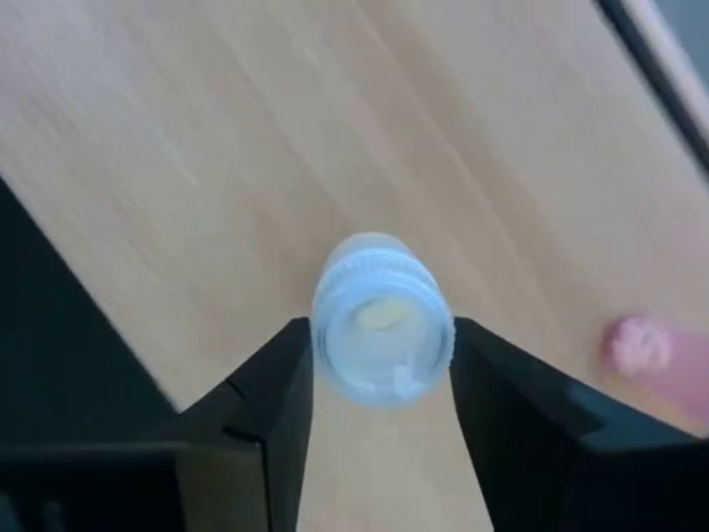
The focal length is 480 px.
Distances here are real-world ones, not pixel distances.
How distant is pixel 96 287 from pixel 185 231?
0.038m

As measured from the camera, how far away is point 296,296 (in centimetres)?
16.6

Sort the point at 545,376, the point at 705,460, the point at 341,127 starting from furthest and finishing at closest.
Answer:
the point at 341,127, the point at 545,376, the point at 705,460

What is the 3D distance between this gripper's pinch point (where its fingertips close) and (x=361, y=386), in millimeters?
14

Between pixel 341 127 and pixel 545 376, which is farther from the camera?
pixel 341 127

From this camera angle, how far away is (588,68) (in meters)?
0.160

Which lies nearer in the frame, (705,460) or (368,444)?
(705,460)

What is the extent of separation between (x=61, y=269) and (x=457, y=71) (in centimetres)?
15.4

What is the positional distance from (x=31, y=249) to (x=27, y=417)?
0.063 meters

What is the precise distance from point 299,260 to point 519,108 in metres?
0.090

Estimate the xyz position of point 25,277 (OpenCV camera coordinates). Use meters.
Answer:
(-0.118, 0.004, 0.168)

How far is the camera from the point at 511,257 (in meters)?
0.165

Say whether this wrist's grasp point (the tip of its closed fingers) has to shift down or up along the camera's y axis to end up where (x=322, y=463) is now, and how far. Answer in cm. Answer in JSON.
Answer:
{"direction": "down", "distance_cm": 5.2}

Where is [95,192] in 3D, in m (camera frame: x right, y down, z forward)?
(-0.089, -0.025, 0.162)

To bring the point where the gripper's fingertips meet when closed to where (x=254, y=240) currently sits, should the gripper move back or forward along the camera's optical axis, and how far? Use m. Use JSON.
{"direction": "forward", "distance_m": 0.055}

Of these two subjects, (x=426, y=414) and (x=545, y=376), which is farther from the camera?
(x=426, y=414)

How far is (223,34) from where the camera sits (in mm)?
160

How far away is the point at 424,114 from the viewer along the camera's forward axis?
161 millimetres

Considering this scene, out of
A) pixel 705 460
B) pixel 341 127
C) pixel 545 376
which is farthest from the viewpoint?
pixel 341 127

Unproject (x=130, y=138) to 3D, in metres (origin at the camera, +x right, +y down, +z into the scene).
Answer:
(-0.076, -0.044, 0.161)

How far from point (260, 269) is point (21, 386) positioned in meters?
0.100

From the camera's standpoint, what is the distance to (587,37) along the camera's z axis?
159 mm

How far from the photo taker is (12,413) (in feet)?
0.568

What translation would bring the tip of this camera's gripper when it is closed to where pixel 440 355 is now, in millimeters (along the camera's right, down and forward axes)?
(12, 2, 3)

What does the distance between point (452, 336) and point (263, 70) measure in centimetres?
11.2

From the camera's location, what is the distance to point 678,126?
0.535 feet

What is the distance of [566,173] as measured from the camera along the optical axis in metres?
0.163
